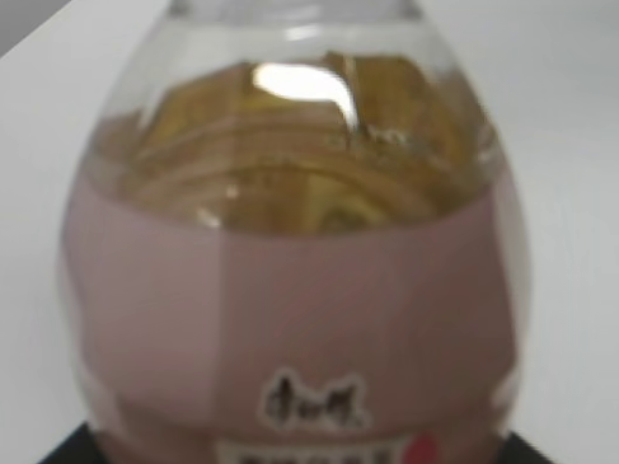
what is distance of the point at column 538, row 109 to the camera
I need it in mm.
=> 335 millimeters
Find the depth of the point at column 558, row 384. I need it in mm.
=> 233 millimeters
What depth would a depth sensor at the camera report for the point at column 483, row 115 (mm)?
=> 349 millimeters
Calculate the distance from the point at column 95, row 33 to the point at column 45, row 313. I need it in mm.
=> 287 millimeters
